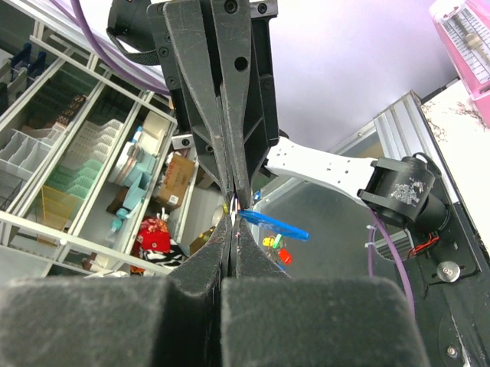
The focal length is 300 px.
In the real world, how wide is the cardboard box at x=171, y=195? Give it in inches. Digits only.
7.4
